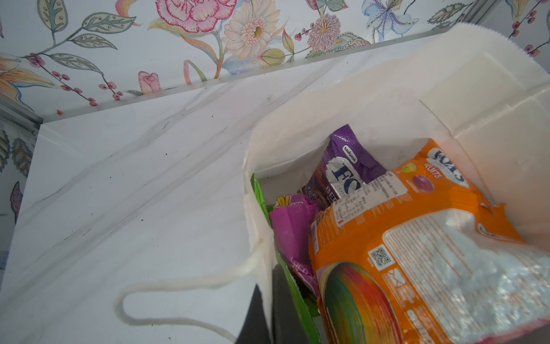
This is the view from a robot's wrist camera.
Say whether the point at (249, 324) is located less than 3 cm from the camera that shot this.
No.
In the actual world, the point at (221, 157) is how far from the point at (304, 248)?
26.2 cm.
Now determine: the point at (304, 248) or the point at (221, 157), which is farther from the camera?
The point at (221, 157).
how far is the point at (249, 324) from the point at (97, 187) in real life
44.8 cm.
